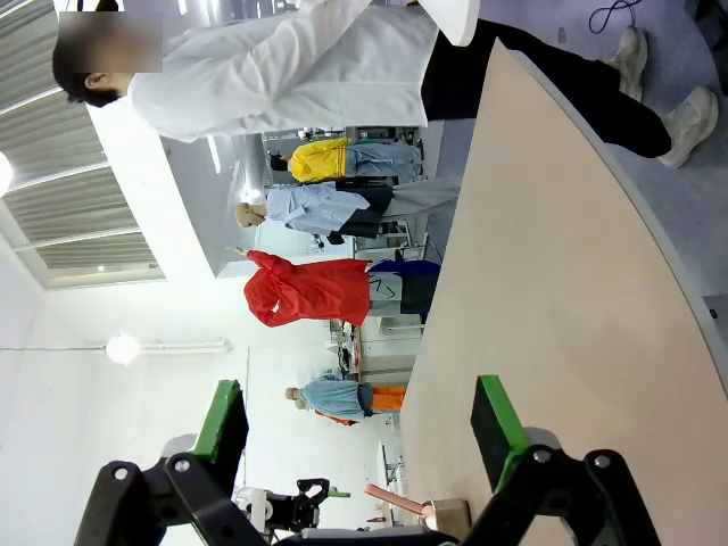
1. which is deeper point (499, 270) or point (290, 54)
point (290, 54)
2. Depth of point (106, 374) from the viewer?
430.2 centimeters
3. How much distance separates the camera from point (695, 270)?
88.9 centimeters
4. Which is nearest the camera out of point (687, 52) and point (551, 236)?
point (551, 236)
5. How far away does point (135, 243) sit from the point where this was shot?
410.4 centimeters
